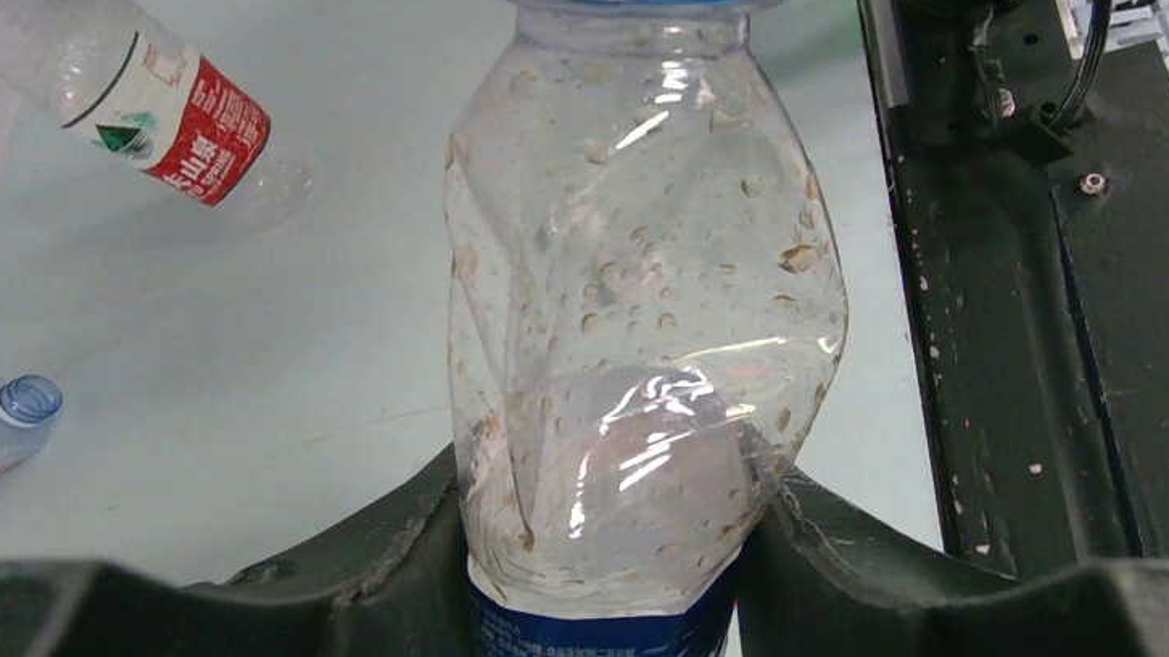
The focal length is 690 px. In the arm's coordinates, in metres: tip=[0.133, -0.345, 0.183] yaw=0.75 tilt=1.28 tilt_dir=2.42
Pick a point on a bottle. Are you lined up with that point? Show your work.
Bottle: pixel (123, 82)
Going straight down, the gripper lands at: (743, 534)
Offset right in the image ≈ -0.277 m
Offset up in the image ≈ 0.216 m
Image right, in the arm's axes = (cos(yaw), sin(yaw)) = (cos(0.75), sin(0.75)) = (0.732, 0.682)
Image up, in the arm's axes = (-sin(yaw), cos(yaw)) = (-0.682, 0.732)
Move = offset right * image right + offset up * image up = -0.277 * (0.732, 0.682) + 0.216 * (-0.682, 0.732) = (-0.350, -0.031) m
New position = tip + move = (0.133, -0.345) + (-0.350, -0.031) = (-0.217, -0.376) m
Length of the move = sqrt((-0.350)^2 + (-0.031)^2) = 0.351 m
Lined up (within 0.02 m)? 0.351 >= 0.02, so no
